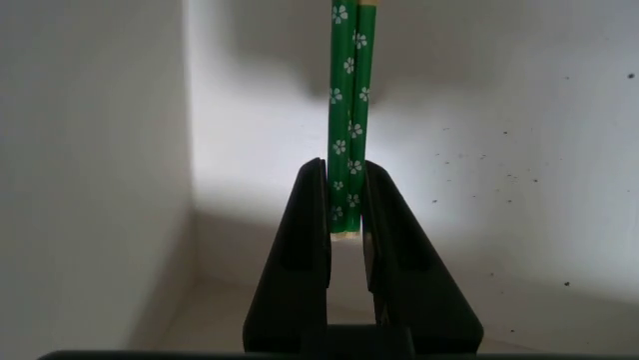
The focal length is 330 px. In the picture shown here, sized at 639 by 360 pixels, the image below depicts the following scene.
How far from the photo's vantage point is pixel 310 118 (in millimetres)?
153

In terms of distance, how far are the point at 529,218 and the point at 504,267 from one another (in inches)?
1.35

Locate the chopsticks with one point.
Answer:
(345,101)

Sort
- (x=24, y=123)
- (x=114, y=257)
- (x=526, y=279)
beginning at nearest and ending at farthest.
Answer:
(x=24, y=123), (x=114, y=257), (x=526, y=279)

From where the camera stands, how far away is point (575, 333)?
0.201 metres

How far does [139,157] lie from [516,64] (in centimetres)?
15.5

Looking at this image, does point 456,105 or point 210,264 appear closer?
point 456,105

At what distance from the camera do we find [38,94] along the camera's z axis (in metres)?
0.083

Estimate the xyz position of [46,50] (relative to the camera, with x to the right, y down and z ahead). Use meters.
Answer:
(-0.069, -0.033, 0.083)

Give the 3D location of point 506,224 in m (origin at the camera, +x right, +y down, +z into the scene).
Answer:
(0.097, 0.023, 0.168)

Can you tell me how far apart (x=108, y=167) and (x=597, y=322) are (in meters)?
0.268

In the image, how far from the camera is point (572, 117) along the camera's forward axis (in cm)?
13.7

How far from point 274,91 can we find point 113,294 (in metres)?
0.108

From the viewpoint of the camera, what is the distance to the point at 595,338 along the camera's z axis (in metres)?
0.201

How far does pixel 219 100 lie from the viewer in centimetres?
15.3

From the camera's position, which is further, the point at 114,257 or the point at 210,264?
the point at 210,264

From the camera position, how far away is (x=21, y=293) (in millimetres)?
89

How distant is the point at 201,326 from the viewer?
7.38 inches
